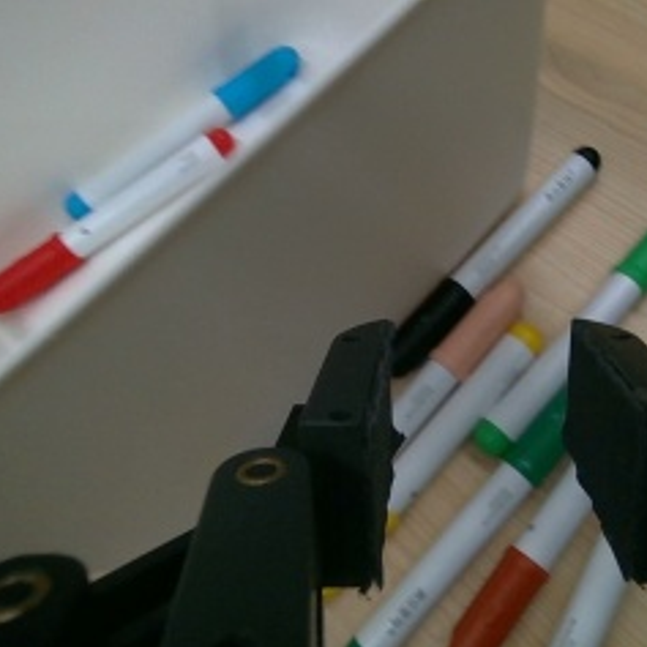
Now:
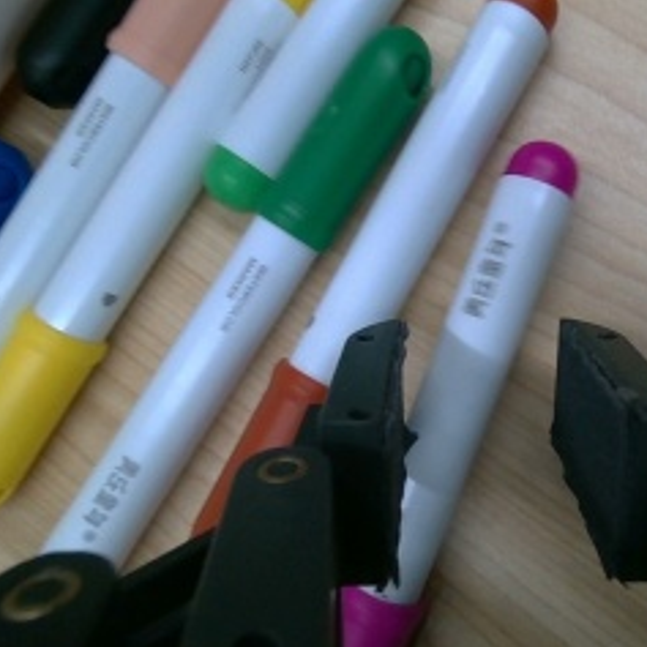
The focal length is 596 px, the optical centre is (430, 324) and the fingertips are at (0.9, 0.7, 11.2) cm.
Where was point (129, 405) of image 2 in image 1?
[413, 559]
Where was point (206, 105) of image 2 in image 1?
[480, 397]
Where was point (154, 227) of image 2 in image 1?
[441, 456]
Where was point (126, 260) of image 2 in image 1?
[425, 473]
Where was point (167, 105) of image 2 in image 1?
[458, 391]
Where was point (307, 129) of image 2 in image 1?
[537, 419]
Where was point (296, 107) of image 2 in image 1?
[531, 406]
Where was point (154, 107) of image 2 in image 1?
[451, 391]
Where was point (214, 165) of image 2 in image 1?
[480, 427]
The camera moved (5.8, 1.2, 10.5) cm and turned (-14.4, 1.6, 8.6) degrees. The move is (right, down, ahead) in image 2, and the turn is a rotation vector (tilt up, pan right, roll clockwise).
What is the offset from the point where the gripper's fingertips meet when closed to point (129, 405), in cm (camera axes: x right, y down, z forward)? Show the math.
Same point in image 1: (413, 559)
Lens distortion: small
Corrected for the turn = (413, 559) rotated by (14.4, -1.6, -8.6) degrees = (420, 400)
Parallax in x = 420 − 129 = 291 px
Pixels from centre = 420 − 430 = -10 px
Depth = (focal length × move right − pixels from centre × move ahead) / parallax = (596 × 5.8 − (-10) × 10.5) / 291 = (3456.8 − (-105)) / 291 = 3561.8 / 291 = 12.2 cm
Right of the camera = (x − centre x) × depth / focal length = (129 − 430) × 12.2 / 596 = -6.2 cm
Down from the camera = (y − centre y) × depth / focal length = (405 − 324) × 12.2 / 596 = 1.7 cm
Offset = (right, down, depth) − fingertips = (-6.2, 1.7, 12.2) − (0.9, 0.7, 11.2) = (-7.1, 1.0, 1.0) cm
Between the fingers? no
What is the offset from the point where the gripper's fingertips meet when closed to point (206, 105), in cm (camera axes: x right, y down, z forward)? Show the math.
Same point in image 1: (480, 397)
Lens distortion: small
Corrected for the turn = (480, 397) rotated by (14.4, -1.6, -8.6) degrees = (462, 240)
Parallax in x = 462 − 206 = 256 px
Pixels from centre = 462 − 430 = 32 px
Depth = (focal length × move right − pixels from centre × move ahead) / parallax = (596 × 5.8 − 32 × 10.5) / 256 = (3456.8 − 336) / 256 = 3120.8 / 256 = 12.2 cm
Right of the camera = (x − centre x) × depth / focal length = (206 − 430) × 12.2 / 596 = -4.6 cm
Down from the camera = (y − centre y) × depth / focal length = (105 − 324) × 12.2 / 596 = -4.5 cm
Offset = (right, down, depth) − fingertips = (-4.6, -4.5, 12.2) − (0.9, 0.7, 11.2) = (-5.5, -5.2, 1.0) cm
Between the fingers? no
